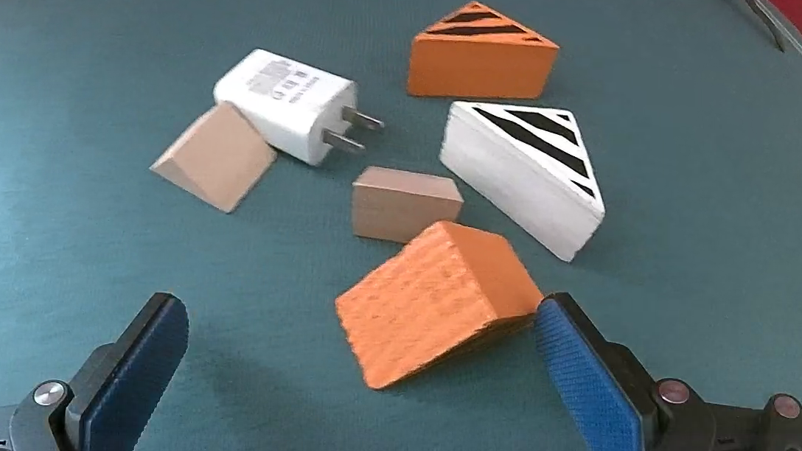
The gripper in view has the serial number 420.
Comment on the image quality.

Fairly clear, slightly soft

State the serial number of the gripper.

The gripper's serial number is 420.

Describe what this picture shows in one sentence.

Orange, white and tan wedge-shaped blocks and a white charger plug lie on a teal surface.

